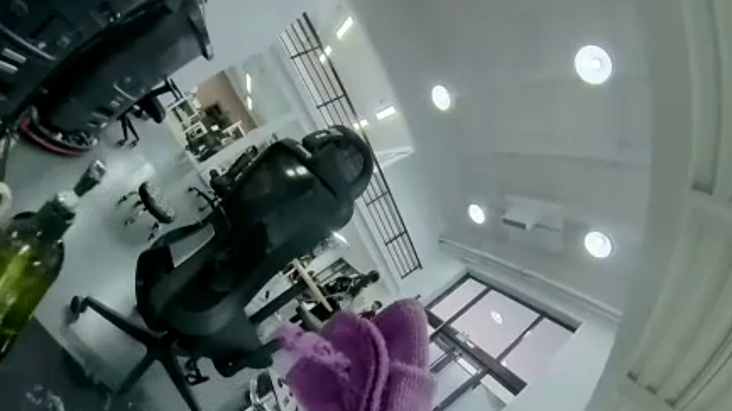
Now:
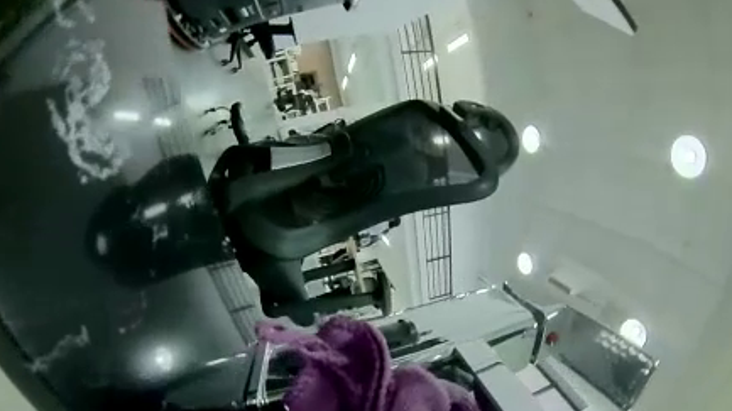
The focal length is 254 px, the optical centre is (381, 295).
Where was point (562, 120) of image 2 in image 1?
[464, 69]
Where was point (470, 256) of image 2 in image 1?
[424, 224]
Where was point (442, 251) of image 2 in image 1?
[396, 229]
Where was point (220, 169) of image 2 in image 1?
[139, 278]
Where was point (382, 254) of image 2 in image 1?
[344, 252]
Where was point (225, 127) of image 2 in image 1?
[141, 210]
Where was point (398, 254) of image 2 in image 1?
[357, 247]
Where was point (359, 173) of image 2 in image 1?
[245, 238]
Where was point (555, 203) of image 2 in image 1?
[485, 149]
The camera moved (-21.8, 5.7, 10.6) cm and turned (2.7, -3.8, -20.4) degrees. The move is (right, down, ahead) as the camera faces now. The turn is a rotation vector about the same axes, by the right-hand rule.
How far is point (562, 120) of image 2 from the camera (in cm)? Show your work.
Same point in image 1: (464, 69)
Lens distortion: too large to triangulate
Depth ≈ 357.5 cm
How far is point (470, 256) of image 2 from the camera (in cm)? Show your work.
Same point in image 1: (424, 224)
Lens distortion: small
Corrected for the turn = (424, 224) rotated by (-2.7, 3.8, 20.4) degrees = (461, 258)
Shift in x = 461 - 470 = -9 px, too small to triangulate
Depth ≈ 660.8 cm
